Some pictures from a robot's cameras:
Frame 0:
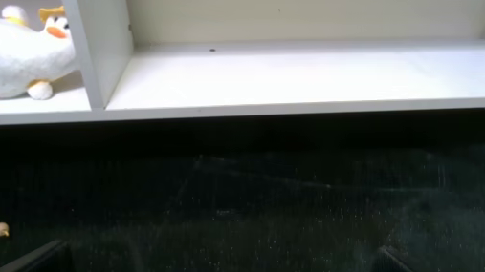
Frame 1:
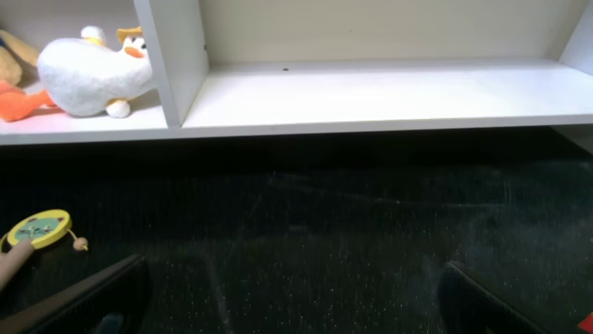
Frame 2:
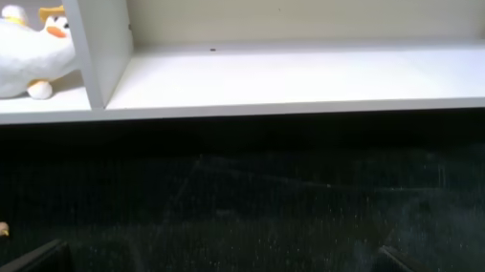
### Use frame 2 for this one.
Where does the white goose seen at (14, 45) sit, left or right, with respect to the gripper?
left

